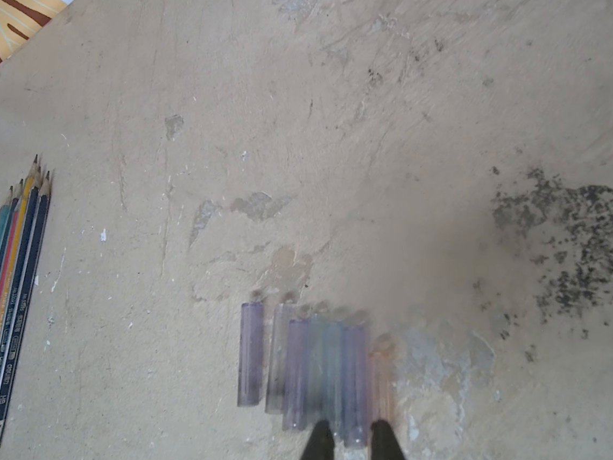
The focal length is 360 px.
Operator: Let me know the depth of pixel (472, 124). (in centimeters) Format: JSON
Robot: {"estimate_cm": 16.2}
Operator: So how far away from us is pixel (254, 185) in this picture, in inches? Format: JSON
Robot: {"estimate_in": 8.5}
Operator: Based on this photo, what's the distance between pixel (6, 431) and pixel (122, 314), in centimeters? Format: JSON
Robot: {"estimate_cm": 12.3}
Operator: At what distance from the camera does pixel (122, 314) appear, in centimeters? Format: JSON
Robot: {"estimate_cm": 24.3}
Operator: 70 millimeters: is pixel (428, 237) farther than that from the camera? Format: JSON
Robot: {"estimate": true}
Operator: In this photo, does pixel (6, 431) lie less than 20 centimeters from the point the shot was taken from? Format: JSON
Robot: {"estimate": false}
